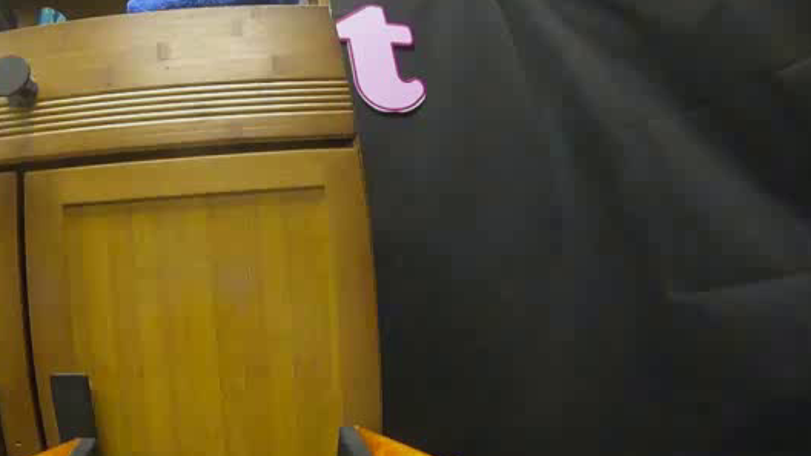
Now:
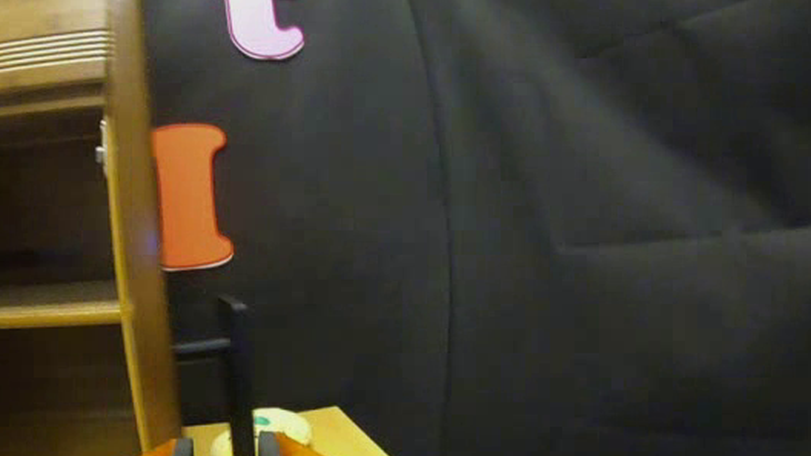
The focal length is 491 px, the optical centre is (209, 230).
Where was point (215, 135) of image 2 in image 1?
hidden
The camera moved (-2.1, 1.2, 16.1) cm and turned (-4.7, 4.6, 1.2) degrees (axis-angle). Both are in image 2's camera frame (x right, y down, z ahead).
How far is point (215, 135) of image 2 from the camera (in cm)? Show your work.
Same point in image 1: hidden, so can't triangulate
Estimated depth ≈ 33.7 cm
